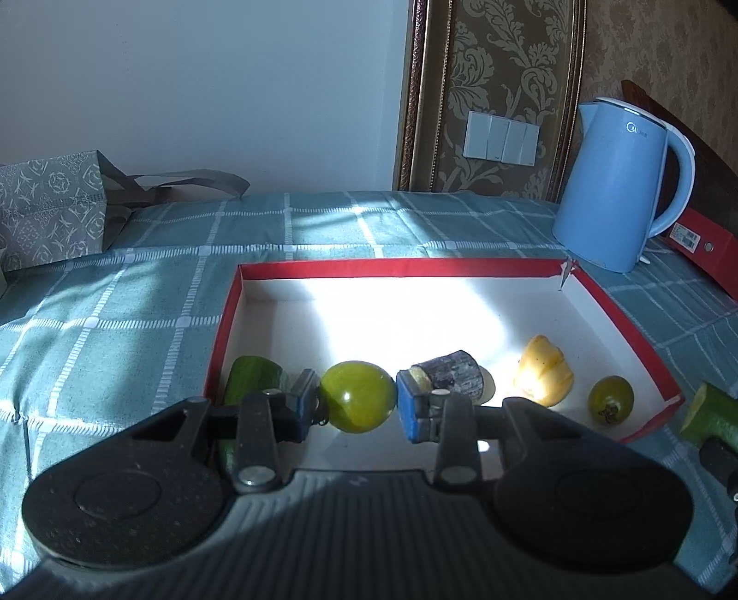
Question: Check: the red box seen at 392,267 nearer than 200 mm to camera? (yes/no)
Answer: no

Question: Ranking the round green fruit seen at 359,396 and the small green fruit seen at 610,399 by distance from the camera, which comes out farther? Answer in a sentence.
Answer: In this photo, of the round green fruit seen at 359,396 and the small green fruit seen at 610,399, the more distant one is the small green fruit.

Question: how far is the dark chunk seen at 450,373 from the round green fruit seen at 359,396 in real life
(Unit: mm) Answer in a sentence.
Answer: Measured point to point, the round green fruit seen at 359,396 and the dark chunk seen at 450,373 are 67 mm apart.

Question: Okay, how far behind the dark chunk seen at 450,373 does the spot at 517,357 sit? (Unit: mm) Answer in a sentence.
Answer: The depth gap between the dark chunk seen at 450,373 and the farther spot at 517,357 is 61 mm.

